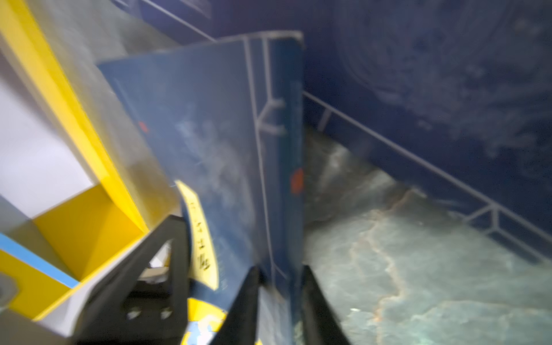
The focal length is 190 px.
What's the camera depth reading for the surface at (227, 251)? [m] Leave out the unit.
0.118
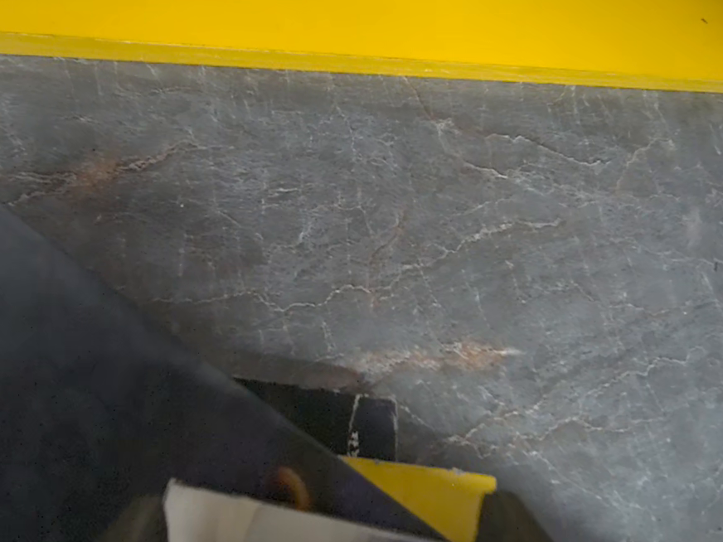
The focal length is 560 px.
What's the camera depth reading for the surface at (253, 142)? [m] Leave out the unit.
0.227
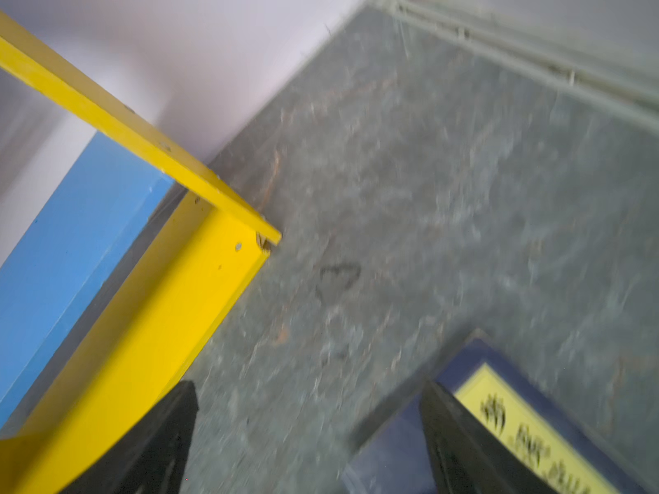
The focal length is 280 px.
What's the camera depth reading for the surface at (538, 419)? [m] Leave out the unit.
0.163
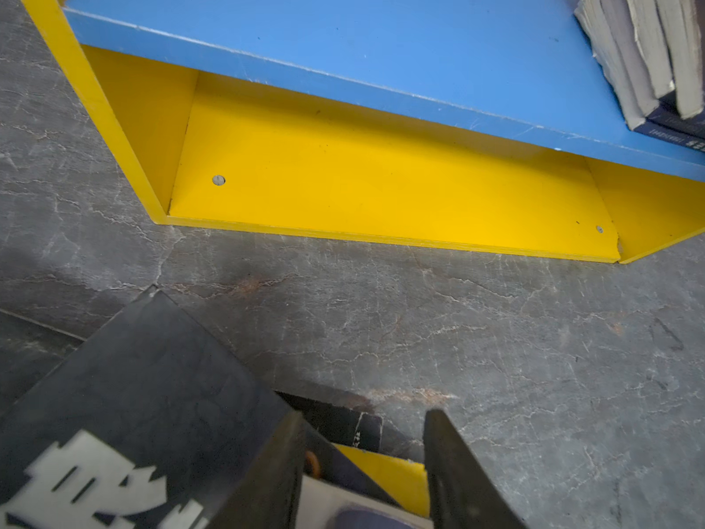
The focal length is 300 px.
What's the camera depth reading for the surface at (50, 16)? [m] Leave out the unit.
0.112
